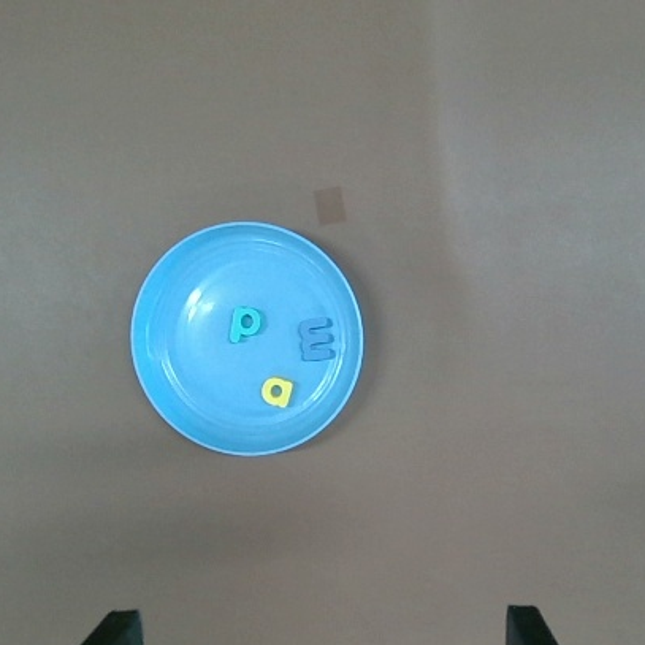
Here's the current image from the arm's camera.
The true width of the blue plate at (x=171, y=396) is 200 mm.
